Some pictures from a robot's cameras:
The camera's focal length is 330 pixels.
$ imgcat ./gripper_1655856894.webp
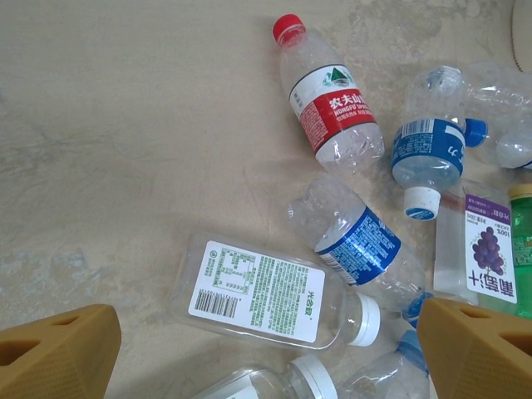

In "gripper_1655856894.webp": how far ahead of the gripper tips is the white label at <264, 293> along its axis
About 0.109 m

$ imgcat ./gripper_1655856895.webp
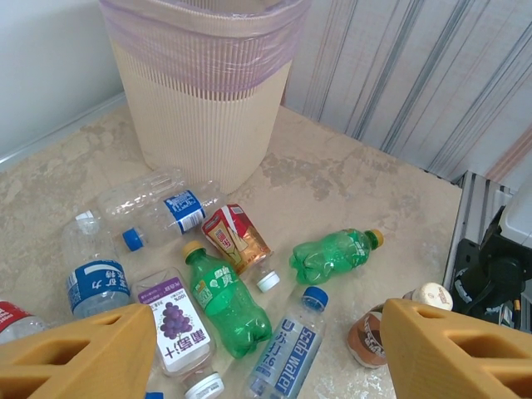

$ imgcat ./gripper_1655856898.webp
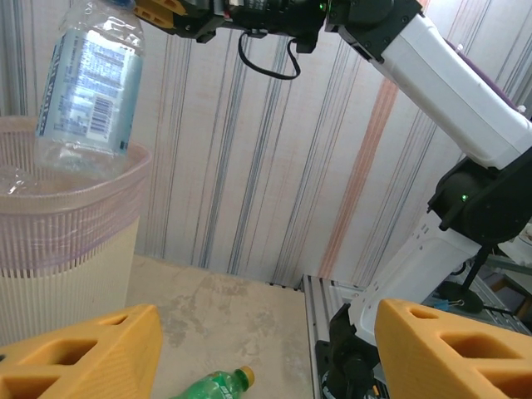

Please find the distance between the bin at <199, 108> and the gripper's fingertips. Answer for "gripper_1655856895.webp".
About 0.353 m

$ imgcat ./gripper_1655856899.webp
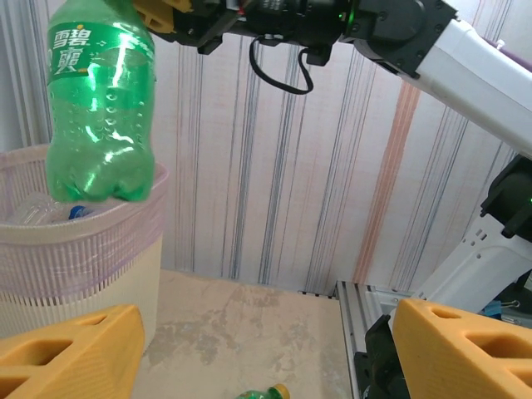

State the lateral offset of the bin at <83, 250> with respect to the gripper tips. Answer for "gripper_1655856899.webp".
Left 0.187 m

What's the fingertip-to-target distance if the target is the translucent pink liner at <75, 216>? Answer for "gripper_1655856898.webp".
About 0.313 m

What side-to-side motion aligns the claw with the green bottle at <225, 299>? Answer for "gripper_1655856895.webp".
Left 0.048 m

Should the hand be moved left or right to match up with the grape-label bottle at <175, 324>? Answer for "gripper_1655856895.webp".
Left

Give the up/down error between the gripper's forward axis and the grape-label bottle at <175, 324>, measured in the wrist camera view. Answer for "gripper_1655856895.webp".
Down 0.224 m

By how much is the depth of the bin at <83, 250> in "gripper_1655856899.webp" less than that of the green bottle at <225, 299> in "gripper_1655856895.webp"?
0.056 m

